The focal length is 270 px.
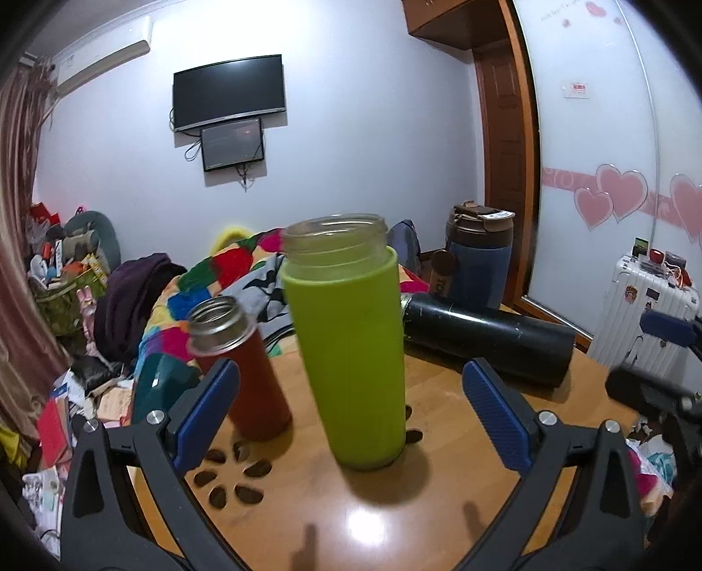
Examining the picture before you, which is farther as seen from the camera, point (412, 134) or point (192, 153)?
point (412, 134)

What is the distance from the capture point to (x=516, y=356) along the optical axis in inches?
8.53

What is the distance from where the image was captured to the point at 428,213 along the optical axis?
2201mm

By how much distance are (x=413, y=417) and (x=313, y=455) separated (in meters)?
0.095

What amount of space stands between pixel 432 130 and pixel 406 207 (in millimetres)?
724

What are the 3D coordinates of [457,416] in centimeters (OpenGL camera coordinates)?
(9.7, -12.1, -21.2)

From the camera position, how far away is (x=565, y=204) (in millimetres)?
1017

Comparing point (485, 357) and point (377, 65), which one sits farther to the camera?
point (377, 65)

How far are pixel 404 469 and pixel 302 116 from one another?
192.8 centimetres

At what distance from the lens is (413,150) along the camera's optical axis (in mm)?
1941

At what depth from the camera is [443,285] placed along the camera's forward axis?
0.315 metres

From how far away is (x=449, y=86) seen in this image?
1816mm

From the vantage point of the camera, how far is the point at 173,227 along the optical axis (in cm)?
151.2

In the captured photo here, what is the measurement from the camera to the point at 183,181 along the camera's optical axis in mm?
1429

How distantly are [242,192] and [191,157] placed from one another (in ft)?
1.478

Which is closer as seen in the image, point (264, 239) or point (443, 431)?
point (443, 431)

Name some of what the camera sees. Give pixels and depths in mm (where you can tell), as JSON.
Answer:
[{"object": "white suitcase", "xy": [618, 322]}, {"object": "red open flask", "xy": [244, 367]}, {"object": "tall lime-green cup", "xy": [351, 346], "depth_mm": 131}, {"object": "round wooden table", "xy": [395, 518]}, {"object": "teal cup", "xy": [158, 387], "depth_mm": 198}]

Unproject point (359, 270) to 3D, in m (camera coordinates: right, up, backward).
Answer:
(0.004, 0.006, -0.119)
